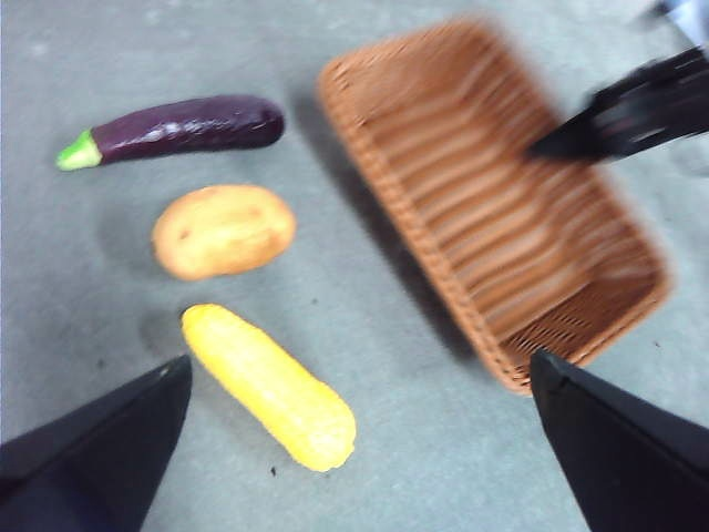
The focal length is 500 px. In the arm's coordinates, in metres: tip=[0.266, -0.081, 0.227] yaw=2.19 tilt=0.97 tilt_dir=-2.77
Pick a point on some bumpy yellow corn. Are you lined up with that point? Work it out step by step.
Bumpy yellow corn: at (299, 409)
Spot straight below the gripper: (245, 493)
Error right in the image ≈ 0.020 m
Error up in the image ≈ 0.041 m
Image right, in the arm's axes = (cos(yaw), sin(yaw)) = (cos(2.19), sin(2.19)) = (-0.580, 0.814)
Image up, in the arm's axes = (-sin(yaw), cos(yaw)) = (-0.814, -0.580)
Move = error right × image right + error up × image up = 0.020 × (-0.580, 0.814) + 0.041 × (-0.814, -0.580) = (-0.045, -0.007) m
New position = tip + move = (0.266, -0.081) + (-0.045, -0.007) = (0.221, -0.088) m
Length of the move = √((-0.045)² + (-0.007)²) = 0.046 m
Lined up (within 0.02 m)? 0.046 ≥ 0.02, so no
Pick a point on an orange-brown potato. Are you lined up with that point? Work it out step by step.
Orange-brown potato: at (223, 229)
Spot straight below the gripper: (245, 493)
Error right in the image ≈ -0.041 m
Error up in the image ≈ 0.144 m
Image right, in the arm's axes = (cos(yaw), sin(yaw)) = (cos(2.19), sin(2.19)) = (-0.580, 0.814)
Image up, in the arm's axes = (-sin(yaw), cos(yaw)) = (-0.814, -0.580)
Move = error right × image right + error up × image up = -0.041 × (-0.580, 0.814) + 0.144 × (-0.814, -0.580) = (-0.093, -0.117) m
New position = tip + move = (0.266, -0.081) + (-0.093, -0.117) = (0.173, -0.198) m
Length of the move = √((-0.093)² + (-0.117)²) = 0.149 m
Lined up (within 0.02 m)? 0.149 ≥ 0.02, so no
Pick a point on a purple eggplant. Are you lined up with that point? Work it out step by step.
Purple eggplant: at (217, 122)
Spot straight below the gripper: (245, 493)
Error right in the image ≈ -0.060 m
Error up in the image ≈ 0.252 m
Image right, in the arm's axes = (cos(yaw), sin(yaw)) = (cos(2.19), sin(2.19)) = (-0.580, 0.814)
Image up, in the arm's axes = (-sin(yaw), cos(yaw)) = (-0.814, -0.580)
Move = error right × image right + error up × image up = -0.060 × (-0.580, 0.814) + 0.252 × (-0.814, -0.580) = (-0.170, -0.195) m
New position = tip + move = (0.266, -0.081) + (-0.170, -0.195) = (0.096, -0.276) m
Length of the move = √((-0.170)² + (-0.195)²) = 0.259 m
Lined up (within 0.02 m)? 0.259 ≥ 0.02, so no
